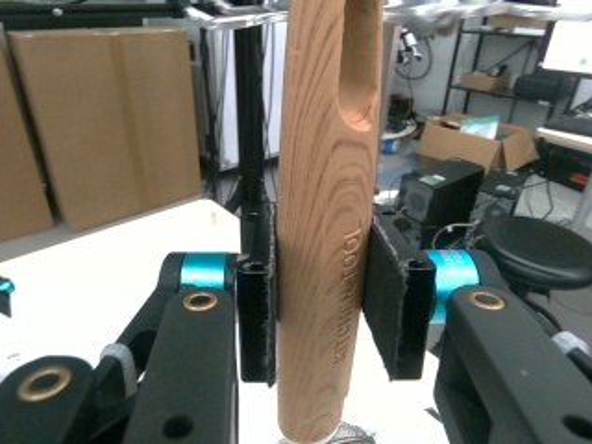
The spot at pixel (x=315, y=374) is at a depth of 0.105 metres.
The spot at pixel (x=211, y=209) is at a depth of 0.862 metres.
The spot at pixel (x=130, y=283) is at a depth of 0.616 metres.
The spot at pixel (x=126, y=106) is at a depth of 1.919 metres.
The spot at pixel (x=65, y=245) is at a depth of 0.725 metres.
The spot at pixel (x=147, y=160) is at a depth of 2.089 metres.
